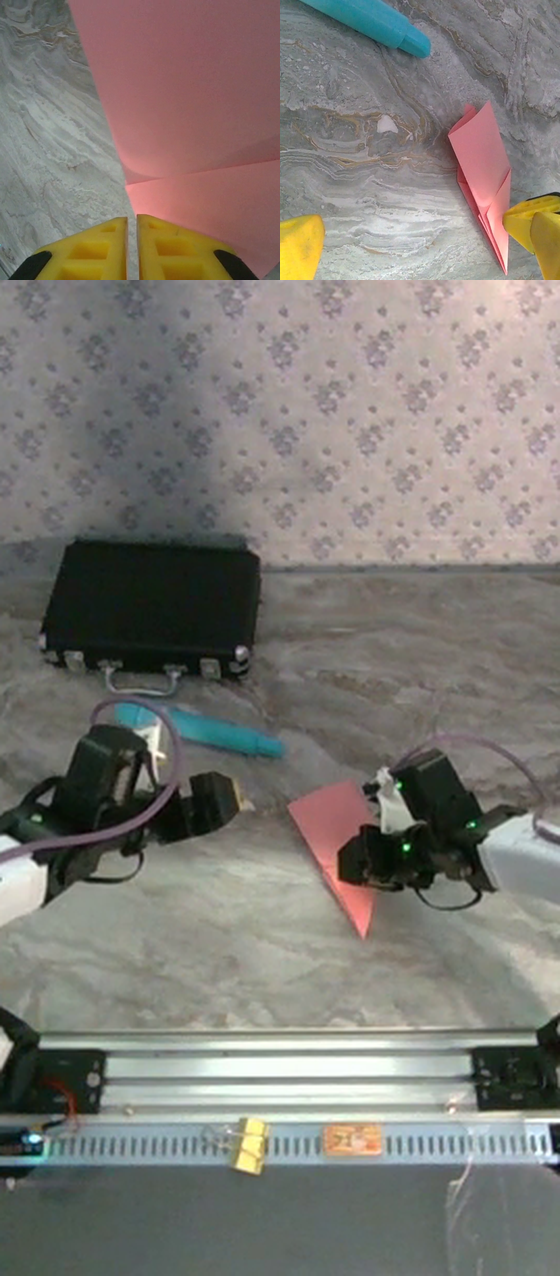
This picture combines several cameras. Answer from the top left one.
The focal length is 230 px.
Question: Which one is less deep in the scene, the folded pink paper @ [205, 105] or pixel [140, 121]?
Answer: the folded pink paper @ [205, 105]

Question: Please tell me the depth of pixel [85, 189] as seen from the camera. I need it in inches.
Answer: 6.2 inches

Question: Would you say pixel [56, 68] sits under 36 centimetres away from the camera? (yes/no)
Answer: yes

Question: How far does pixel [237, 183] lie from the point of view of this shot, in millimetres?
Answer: 94 millimetres

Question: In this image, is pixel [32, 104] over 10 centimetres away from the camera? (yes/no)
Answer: yes

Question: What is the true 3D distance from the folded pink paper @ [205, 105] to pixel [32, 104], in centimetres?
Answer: 14.5 centimetres

